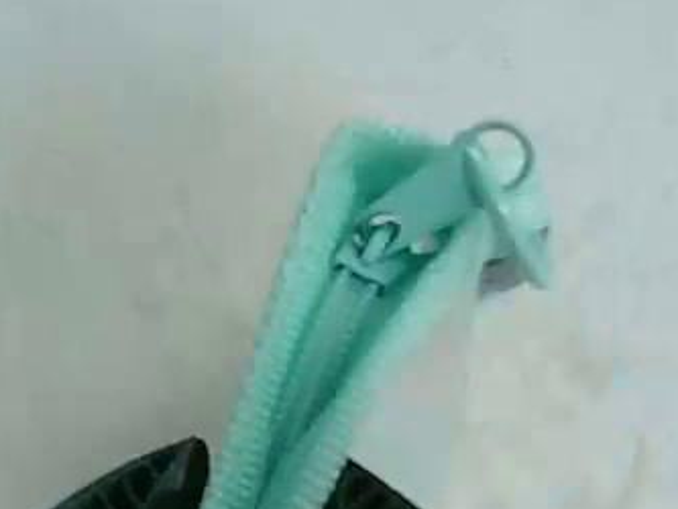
depth to the zipper slider at x=387, y=239	143 mm
depth reading for the spot at x=257, y=322	332 mm
the spot at x=35, y=222 distance to camera	352 mm
direct distance the zipper slider at x=387, y=239–the spot at x=489, y=483	191 mm
depth reading for the spot at x=11, y=493	324 mm
the spot at x=644, y=239 camera depth	327 mm
nearer the camera, the spot at x=159, y=27 or the spot at x=489, y=483	the spot at x=489, y=483
